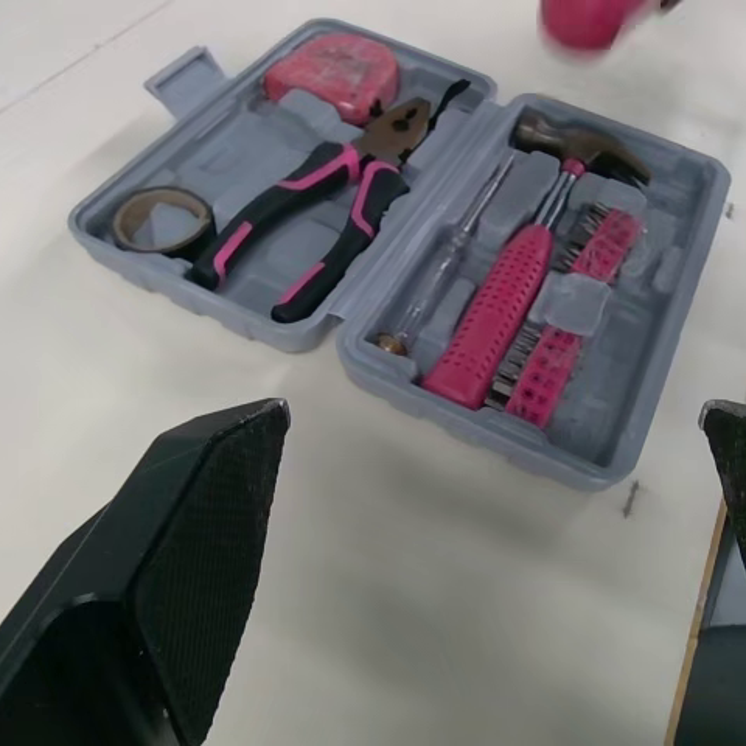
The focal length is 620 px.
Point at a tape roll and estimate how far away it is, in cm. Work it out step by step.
Position in the image: (168, 221)
Edge pixels: (115, 213), (215, 228)
Apparent size = √((215 - 115)² + (228 - 213)²) = 101 px
Real size ≈ 4.2 cm
Distance = focal length × real size / apparent size = 620 × 4.2 / 101 = 25.8 cm
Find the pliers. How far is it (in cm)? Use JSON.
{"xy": [372, 159], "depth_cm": 29.2}
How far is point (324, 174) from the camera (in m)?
0.277
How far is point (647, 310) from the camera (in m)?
0.260
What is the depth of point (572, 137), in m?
0.311
